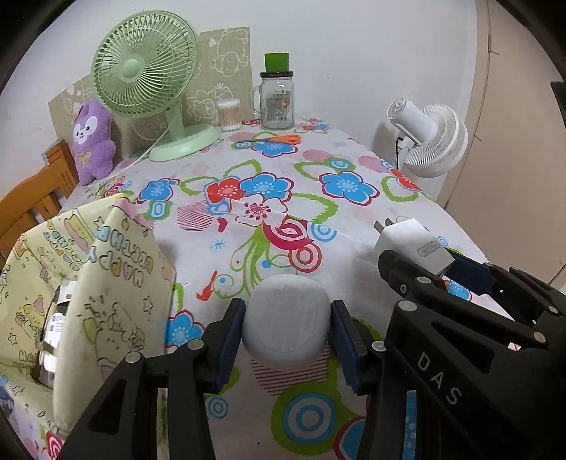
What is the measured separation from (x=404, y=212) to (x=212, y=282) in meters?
0.237

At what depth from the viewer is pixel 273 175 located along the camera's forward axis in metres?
0.300

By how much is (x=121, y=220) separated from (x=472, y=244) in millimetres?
362

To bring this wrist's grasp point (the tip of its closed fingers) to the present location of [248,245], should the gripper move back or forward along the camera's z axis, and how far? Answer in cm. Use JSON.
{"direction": "forward", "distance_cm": 8.1}

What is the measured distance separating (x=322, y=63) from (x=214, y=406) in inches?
29.06

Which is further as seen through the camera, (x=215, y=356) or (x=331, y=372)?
(x=331, y=372)

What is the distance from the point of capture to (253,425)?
4.20 inches

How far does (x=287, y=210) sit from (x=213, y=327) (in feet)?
0.591

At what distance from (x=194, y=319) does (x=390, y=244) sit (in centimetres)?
15.6

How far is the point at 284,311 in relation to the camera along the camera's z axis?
0.340ft

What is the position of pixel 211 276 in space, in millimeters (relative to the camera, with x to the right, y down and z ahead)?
(-66, 27, 187)

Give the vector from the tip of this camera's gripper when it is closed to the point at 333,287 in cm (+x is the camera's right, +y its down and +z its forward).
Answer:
(4.1, -0.1, 4.8)

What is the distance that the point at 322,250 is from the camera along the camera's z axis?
0.205 m

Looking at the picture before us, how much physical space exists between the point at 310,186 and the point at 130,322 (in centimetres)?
25.1

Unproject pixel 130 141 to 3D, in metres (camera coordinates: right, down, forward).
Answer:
(-0.420, -0.288, 0.428)

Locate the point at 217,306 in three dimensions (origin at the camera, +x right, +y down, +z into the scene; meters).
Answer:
(-0.056, 0.049, 0.168)

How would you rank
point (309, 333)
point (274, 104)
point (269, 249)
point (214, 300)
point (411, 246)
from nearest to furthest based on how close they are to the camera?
point (309, 333) → point (411, 246) → point (214, 300) → point (269, 249) → point (274, 104)

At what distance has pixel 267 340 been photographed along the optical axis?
0.311 feet

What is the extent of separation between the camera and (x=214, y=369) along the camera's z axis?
6.5 cm

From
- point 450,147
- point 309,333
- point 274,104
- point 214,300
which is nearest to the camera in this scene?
point 309,333

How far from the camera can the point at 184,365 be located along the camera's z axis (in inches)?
2.38

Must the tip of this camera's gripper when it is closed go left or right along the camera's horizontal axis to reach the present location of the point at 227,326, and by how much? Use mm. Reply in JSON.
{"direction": "left", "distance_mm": 25}

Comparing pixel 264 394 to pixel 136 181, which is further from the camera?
pixel 136 181

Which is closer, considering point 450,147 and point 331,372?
point 331,372

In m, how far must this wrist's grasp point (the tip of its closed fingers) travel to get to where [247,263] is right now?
0.077

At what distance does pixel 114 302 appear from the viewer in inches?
3.53

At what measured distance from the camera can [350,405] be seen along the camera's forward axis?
4.50 inches
